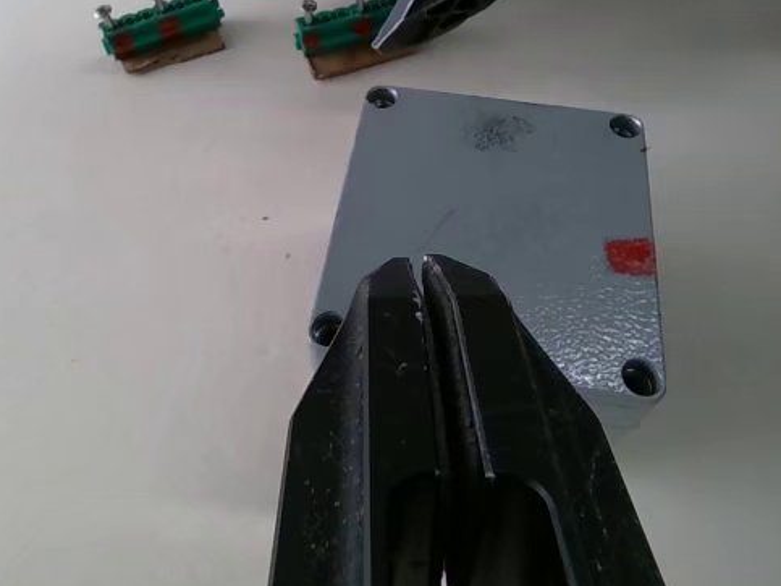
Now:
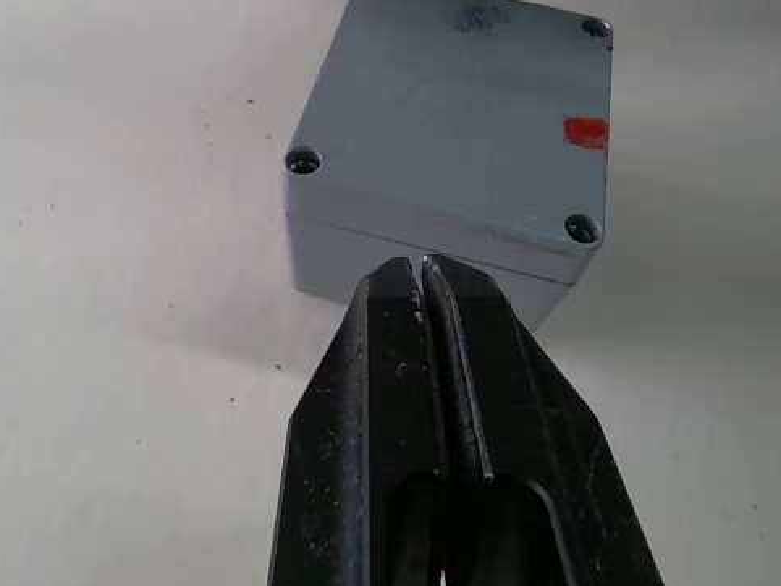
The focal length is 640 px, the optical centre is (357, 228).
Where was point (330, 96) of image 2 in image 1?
[351, 246]
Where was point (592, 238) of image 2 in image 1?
[654, 389]
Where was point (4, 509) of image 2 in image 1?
out of view
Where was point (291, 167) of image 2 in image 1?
[316, 336]
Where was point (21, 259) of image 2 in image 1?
[48, 425]
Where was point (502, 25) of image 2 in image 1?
[524, 136]
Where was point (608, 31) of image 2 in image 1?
[640, 129]
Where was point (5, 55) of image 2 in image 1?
[14, 197]
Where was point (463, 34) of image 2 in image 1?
[484, 153]
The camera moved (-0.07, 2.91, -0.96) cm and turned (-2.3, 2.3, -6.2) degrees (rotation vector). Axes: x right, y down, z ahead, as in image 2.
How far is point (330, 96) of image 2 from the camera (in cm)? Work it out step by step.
Match in image 1: (351, 246)
Lens distortion: small
Without the rotation = (351, 246) rotated by (2.3, -2.3, 6.2) degrees = (325, 218)
Disparity in y = 218 - 96 = 122 px
Pixels from centre = 218 - 228 = -10 px
Depth = (focal length * move down - pixels from centre * move ahead) / disparity = (640 * 2.91 - (-10) * (-0.96)) / 122 = (1862.4 - 9.6) / 122 = 1852.8 / 122 = 15.2 cm
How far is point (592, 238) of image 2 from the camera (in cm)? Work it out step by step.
Match in image 1: (654, 389)
Lens distortion: small
Without the rotation = (654, 389) rotated by (2.3, -2.3, 6.2) degrees = (603, 388)
Disparity in y = 388 - 238 = 150 px
Pixels from centre = 388 - 228 = 160 px
Depth = (focal length * move down - pixels from centre * move ahead) / disparity = (640 * 2.91 - 160 * (-0.96)) / 150 = (1862.4 - (-153.6)) / 150 = 2016 / 150 = 13.4 cm
